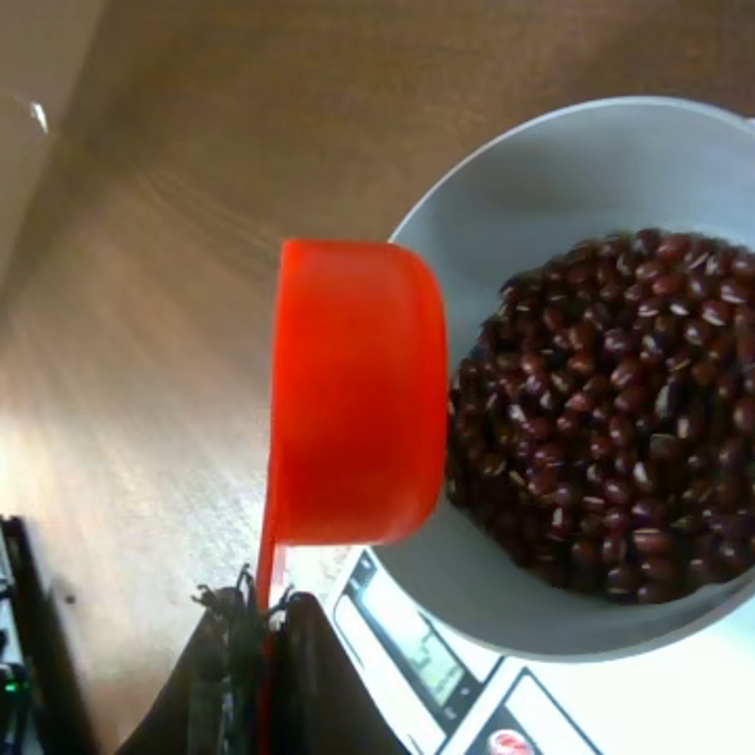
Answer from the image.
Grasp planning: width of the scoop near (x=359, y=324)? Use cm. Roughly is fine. The scoop near (x=359, y=324): about 3 centimetres.
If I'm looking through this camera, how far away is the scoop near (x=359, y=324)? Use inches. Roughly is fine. Around 4 inches.
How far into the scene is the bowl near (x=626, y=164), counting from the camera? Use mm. The depth is 157 millimetres.
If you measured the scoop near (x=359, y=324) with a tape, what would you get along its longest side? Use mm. Somewhere around 50 millimetres.
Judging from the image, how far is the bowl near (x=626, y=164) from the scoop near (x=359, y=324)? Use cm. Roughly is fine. They're about 10 centimetres apart.
